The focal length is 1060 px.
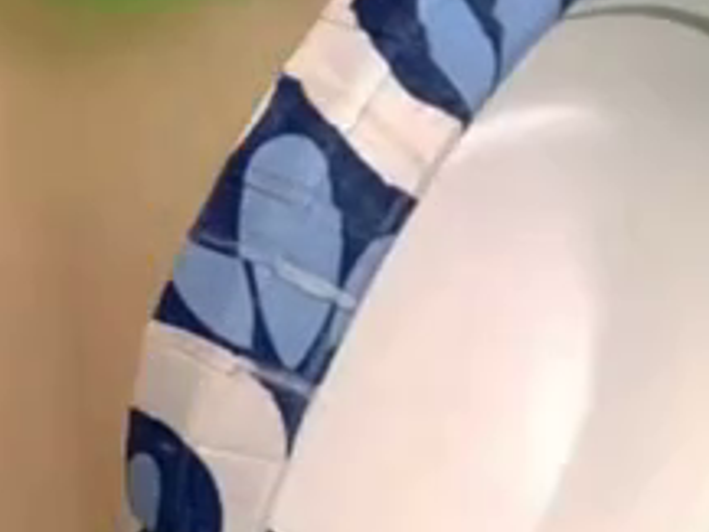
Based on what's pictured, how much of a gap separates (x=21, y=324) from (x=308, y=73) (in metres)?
0.179

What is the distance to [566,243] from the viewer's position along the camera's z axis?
0.166 meters

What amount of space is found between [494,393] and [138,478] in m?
0.084

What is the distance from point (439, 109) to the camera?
92 mm

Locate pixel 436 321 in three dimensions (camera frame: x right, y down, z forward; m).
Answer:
(0.011, 0.008, 0.152)

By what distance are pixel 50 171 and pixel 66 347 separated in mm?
44

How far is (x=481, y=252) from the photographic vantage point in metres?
0.156

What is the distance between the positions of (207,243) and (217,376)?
1.1 cm

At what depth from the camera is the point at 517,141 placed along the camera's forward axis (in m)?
0.155

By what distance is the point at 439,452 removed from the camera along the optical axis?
0.514 ft

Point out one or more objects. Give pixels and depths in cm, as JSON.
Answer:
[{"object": "patterned bowl", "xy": [619, 341], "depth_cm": 17.7}]

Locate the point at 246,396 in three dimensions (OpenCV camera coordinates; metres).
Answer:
(-0.009, 0.010, 0.085)

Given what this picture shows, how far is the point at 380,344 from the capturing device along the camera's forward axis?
0.145 m

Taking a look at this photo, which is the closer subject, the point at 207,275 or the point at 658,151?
the point at 207,275

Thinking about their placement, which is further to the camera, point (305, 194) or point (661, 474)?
point (661, 474)

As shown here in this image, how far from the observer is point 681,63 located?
163 millimetres

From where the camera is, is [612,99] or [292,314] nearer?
[292,314]

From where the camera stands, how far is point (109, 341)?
10.32 inches
